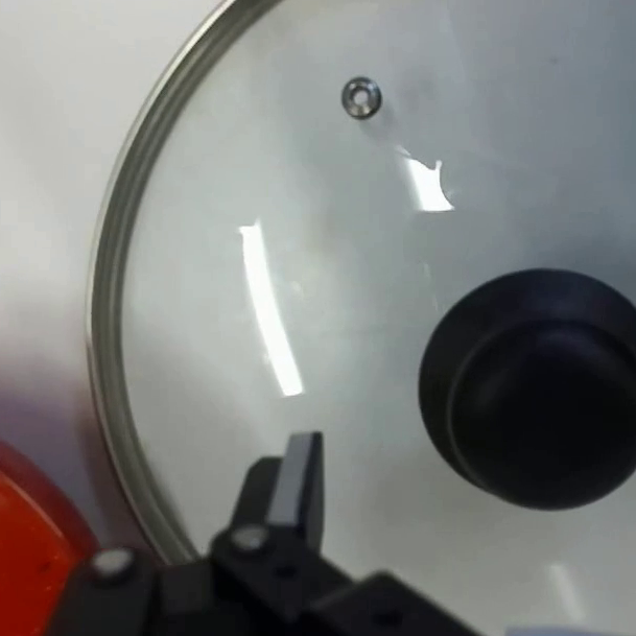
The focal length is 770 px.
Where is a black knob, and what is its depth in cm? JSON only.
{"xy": [540, 376], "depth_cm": 17.0}
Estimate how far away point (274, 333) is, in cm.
22.6
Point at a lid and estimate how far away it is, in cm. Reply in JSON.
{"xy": [549, 240], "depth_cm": 21.5}
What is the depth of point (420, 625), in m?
0.092
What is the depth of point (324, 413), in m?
0.232
